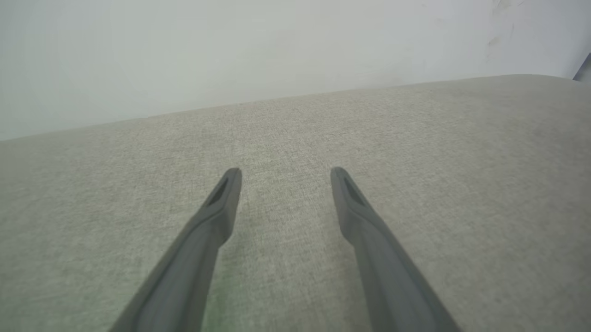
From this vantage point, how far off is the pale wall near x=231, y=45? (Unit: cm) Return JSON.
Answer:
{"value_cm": 39.9}
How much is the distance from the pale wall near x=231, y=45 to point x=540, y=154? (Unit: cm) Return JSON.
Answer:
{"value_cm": 43.2}
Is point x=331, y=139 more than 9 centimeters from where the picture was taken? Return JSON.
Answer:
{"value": true}
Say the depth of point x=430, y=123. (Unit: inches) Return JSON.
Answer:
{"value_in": 8.3}
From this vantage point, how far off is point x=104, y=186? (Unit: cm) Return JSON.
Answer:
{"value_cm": 14.9}
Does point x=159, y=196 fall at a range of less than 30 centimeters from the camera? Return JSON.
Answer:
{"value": true}
